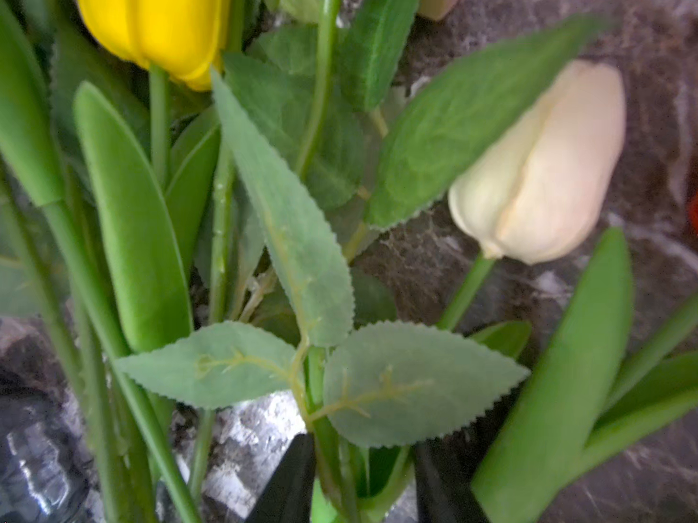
How should I move — left/right, up/down — so the gripper aims at the stem near x=330, y=30? (in centimeters) Leave out the unit. Count right and up as positive.
[-0.9, 10.3]
How should I move — left/right, up/down — so the gripper aims at the yellow tulip near x=155, y=22? (in centimeters) Leave out the unit. Use signs: + is right and up.
[-5.4, 10.4]
How deep is the yellow tulip near x=155, y=22 relative to the fingertips, in the gripper's pointing direction? (in centimeters) Leave out the unit.
3.7
Along the gripper's pointing direction, would the stem near x=330, y=30 lie beyond a 2 cm advance? (Y/N)
Y.
